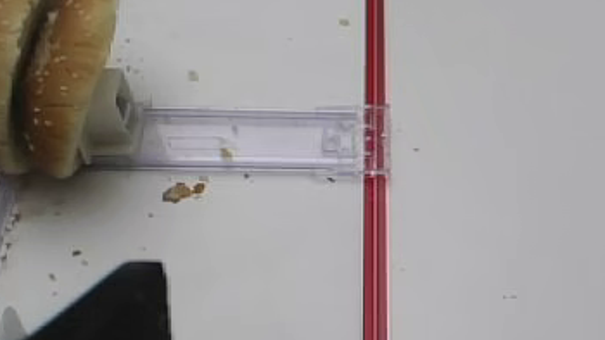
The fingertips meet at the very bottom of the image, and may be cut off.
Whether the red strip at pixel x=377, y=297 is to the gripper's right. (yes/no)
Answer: No
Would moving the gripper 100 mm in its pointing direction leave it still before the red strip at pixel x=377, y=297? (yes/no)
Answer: Yes
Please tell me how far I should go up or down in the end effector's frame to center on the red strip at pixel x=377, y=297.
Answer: Down by 138 mm
